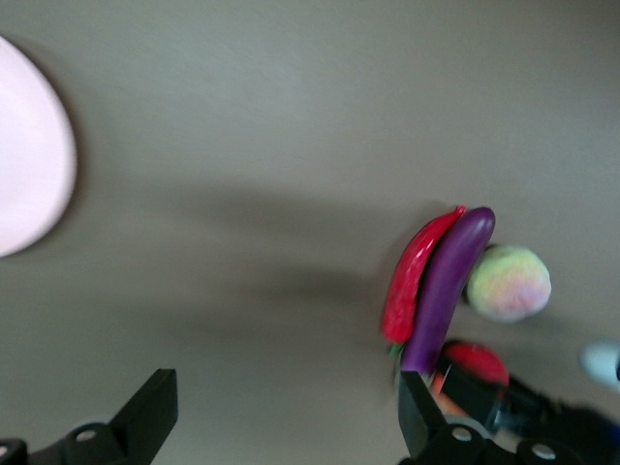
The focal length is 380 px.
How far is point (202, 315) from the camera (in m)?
0.38
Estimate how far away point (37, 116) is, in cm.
30.8
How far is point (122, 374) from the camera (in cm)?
38.7
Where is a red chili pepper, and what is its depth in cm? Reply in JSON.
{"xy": [399, 312], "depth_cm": 38.8}
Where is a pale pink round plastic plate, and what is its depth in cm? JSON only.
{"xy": [37, 144], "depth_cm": 31.5}
